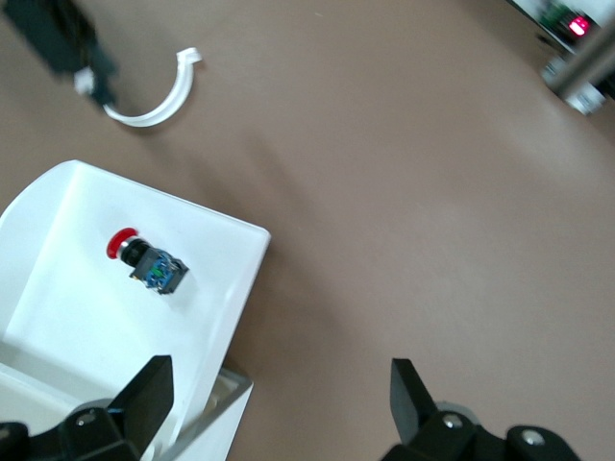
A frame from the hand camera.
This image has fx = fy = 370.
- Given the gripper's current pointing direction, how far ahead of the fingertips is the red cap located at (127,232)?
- 22.9 cm forward.
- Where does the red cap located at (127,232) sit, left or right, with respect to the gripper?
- From what I can see, left.
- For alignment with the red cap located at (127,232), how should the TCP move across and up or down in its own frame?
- The gripper should go 17.8 cm left and 3.3 cm up.
